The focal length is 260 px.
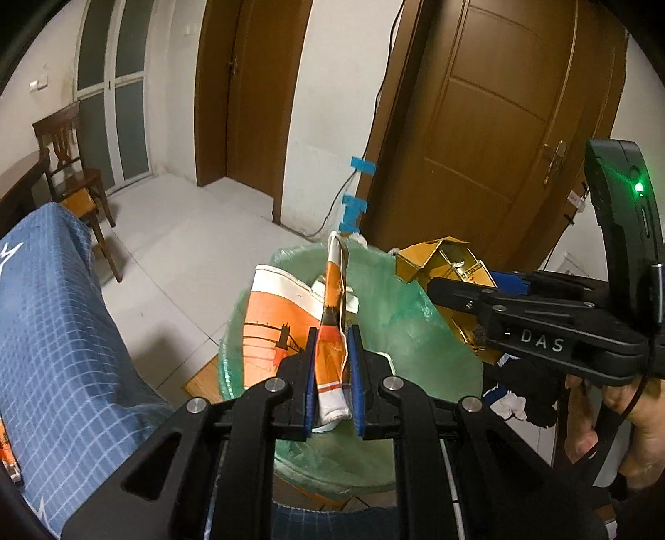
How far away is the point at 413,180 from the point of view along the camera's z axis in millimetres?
1258

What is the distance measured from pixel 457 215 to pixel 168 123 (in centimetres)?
244.1

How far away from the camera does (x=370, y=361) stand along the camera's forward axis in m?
0.090

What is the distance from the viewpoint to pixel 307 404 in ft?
0.233

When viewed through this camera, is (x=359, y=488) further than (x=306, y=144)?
No

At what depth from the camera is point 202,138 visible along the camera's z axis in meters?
1.617

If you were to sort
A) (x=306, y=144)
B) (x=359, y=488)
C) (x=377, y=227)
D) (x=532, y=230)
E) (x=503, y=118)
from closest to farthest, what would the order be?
1. (x=359, y=488)
2. (x=503, y=118)
3. (x=532, y=230)
4. (x=306, y=144)
5. (x=377, y=227)

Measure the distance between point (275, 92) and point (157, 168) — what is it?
1470 mm

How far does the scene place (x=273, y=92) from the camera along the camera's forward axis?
1366 mm

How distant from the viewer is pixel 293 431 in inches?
2.42

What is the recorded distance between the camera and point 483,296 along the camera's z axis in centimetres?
11.8

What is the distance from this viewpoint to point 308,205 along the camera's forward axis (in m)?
1.496

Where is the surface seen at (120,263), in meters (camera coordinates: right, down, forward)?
(-1.342, -0.080, 1.178)

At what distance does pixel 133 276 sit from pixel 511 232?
6.962 ft

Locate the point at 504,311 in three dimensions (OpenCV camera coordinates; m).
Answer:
(0.082, 0.017, 0.103)

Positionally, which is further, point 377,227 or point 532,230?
point 377,227

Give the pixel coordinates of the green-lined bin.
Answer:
(415, 344)

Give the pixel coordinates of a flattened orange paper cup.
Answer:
(290, 327)

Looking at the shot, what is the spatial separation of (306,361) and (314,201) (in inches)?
57.14
